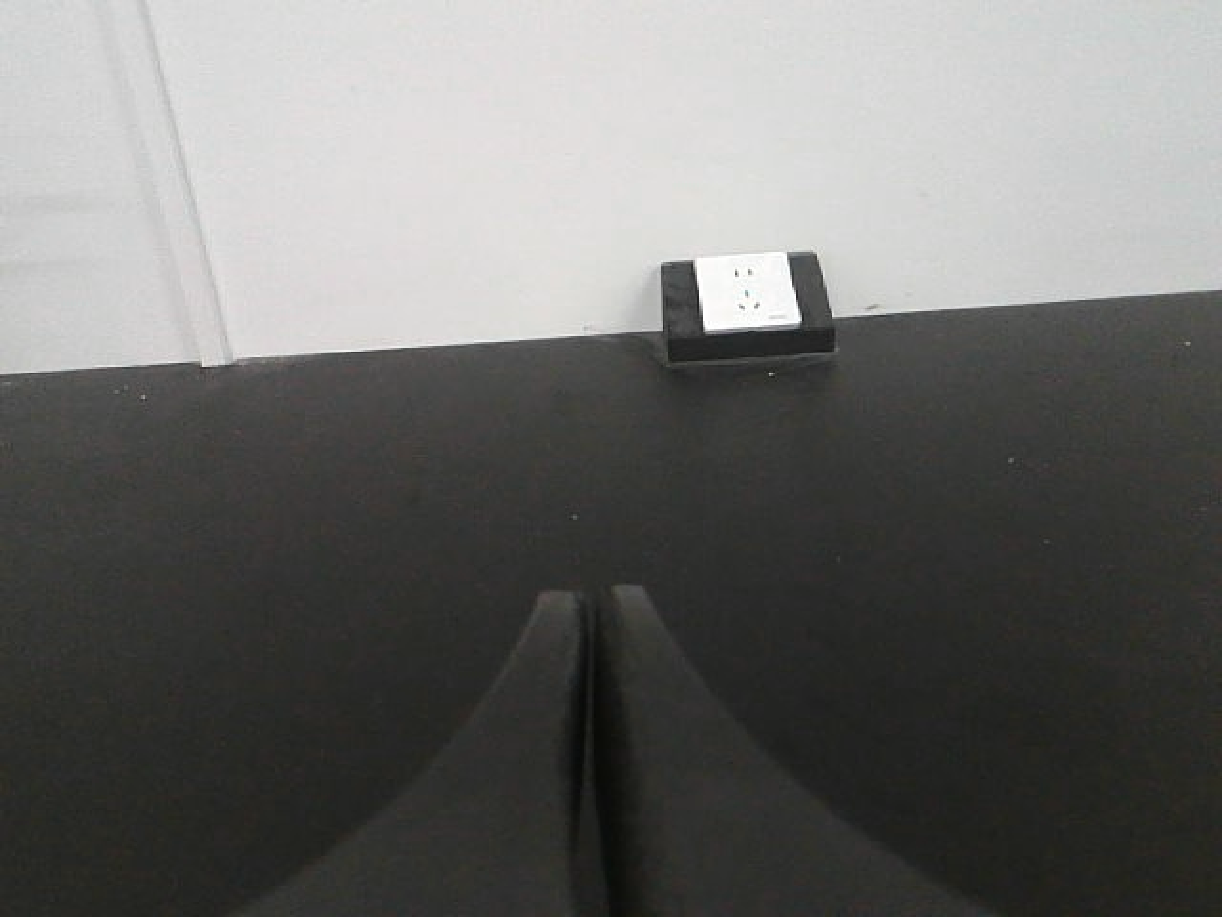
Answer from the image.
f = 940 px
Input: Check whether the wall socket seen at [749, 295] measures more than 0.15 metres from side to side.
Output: No.
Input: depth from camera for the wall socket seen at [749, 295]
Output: It's 837 millimetres away.
